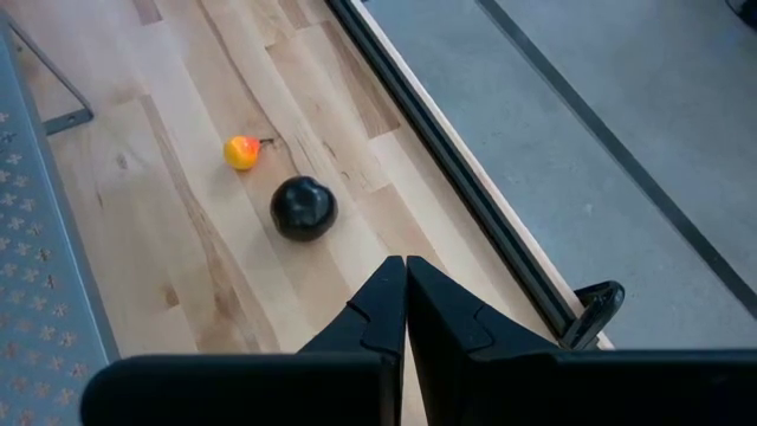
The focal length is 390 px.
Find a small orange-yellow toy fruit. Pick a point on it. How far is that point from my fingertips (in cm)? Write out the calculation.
Where the fingertips would meet: at (414, 276), depth ≈ 10.9 cm
Small orange-yellow toy fruit: at (243, 146), depth ≈ 35.8 cm
Ahead = object depth − fingertip depth = 35.8 − 10.9 = 24.9 cm
Right of the fingertips ≈ -13.4 cm
Down from the fingertips ≈ -7.8 cm
Straight-line distance = √(ahead² + right² + down²) = √(24.9² + (-13.4)² + (-7.8)²) = 29.3 cm
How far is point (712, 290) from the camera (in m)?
1.332
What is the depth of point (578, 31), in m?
1.771
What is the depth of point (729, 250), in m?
1.402
